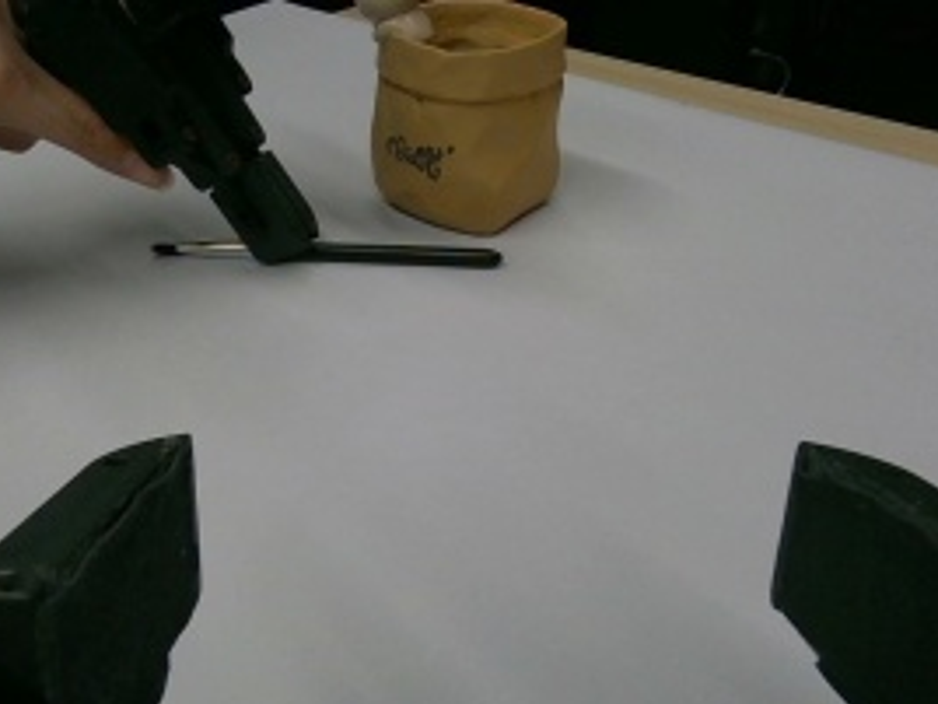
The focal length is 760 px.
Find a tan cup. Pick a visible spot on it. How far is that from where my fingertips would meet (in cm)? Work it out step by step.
Where the fingertips would meet: at (472, 464), depth ≈ 11.2 cm
Tan cup: at (467, 85), depth ≈ 28.9 cm
Forward = object depth - fingertip depth = 28.9 - 11.2 = 17.7 cm
Right of the fingertips ≈ 1.2 cm
Down from the fingertips ≈ -13.4 cm
Distance = √(forward² + right² + down²) = √(17.7² + 1.2² + (-13.4)²) = 22.2 cm
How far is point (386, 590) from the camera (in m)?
0.200
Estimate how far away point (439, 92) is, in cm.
29.5
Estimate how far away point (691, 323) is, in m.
0.275
